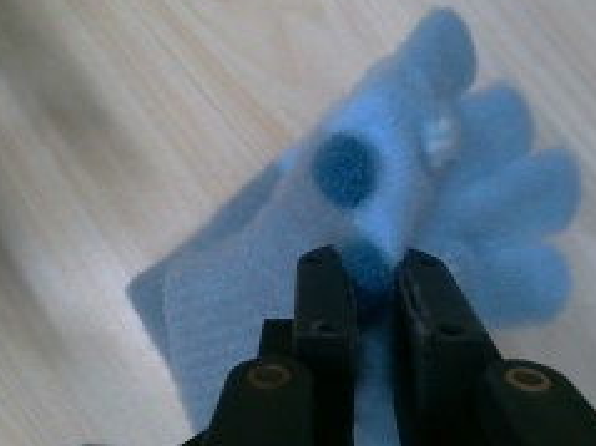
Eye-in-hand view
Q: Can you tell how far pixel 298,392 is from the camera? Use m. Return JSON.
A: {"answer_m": 0.062}
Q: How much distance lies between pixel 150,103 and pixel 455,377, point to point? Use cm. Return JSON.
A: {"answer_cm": 16.7}
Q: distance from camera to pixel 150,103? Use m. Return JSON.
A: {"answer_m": 0.202}
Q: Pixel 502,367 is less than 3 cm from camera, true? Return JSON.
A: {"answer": false}
